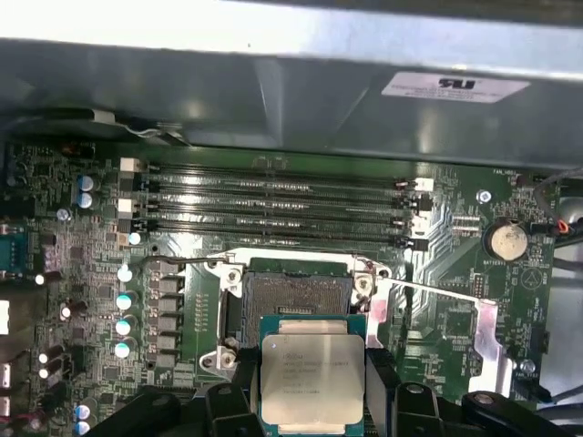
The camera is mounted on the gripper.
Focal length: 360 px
Query: Work out how far the open motherboard socket at x=293, y=296 is from the cpu at x=312, y=375. I need it in cm. Tell me briefly.
Result: Straight line: 5.9 cm.
Query: Between the open motherboard socket at x=293, y=296 and the cpu at x=312, y=375, which is nearer the lens? Answer in a sentence.
Result: The closer one is the cpu.
Query: Kindly provide the distance between the spot at pixel x=30, y=17 and the spot at pixel x=292, y=76. I need it in cm. Tell me briefly.
Result: Around 5.3 cm, point to point.
Query: What depth does the camera see the spot at pixel x=30, y=17 at? I need it in cm. Tell me briefly.
Result: Depth: 4.8 cm.
Query: Checking: how far is the spot at pixel x=476, y=203 from my camera right now? I need it in cm. Answer in a sentence.
Result: The camera is 20.2 cm from the spot at pixel x=476, y=203.
Query: What's the distance to the spot at pixel x=292, y=76 from the camera position? I need it in cm. Tell me briefly.
Result: 8.6 cm or so.
